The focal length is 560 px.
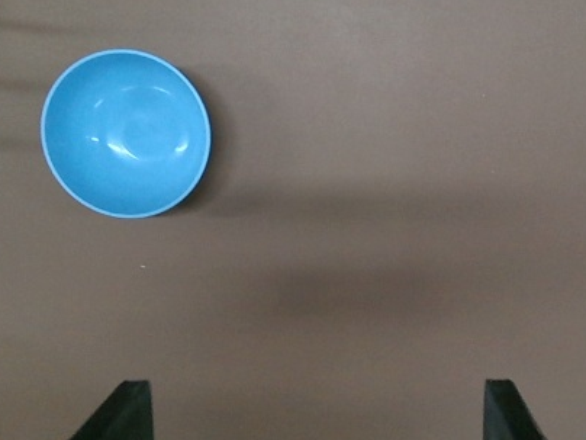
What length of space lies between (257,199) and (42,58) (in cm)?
22.4

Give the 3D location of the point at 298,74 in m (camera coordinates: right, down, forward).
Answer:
(0.005, -0.127, 0.488)

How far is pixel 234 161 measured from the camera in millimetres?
510

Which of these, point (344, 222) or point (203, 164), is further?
point (344, 222)

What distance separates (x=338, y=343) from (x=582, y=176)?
272mm

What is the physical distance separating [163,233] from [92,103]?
128mm

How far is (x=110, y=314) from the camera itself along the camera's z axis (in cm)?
55.2

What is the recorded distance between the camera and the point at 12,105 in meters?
0.52

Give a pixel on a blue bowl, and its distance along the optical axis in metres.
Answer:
(126, 131), 0.501 metres

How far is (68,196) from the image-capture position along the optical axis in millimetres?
532

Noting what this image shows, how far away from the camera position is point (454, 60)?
47.1 cm

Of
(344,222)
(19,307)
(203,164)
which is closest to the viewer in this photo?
(203,164)

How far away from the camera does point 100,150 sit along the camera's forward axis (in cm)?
50.0

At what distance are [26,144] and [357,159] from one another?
0.30 meters

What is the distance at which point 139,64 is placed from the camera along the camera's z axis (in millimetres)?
459

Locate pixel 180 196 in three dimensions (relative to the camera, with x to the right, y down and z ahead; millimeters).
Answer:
(-90, -19, 467)

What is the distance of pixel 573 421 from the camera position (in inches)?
20.89

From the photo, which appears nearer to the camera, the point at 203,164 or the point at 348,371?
the point at 203,164
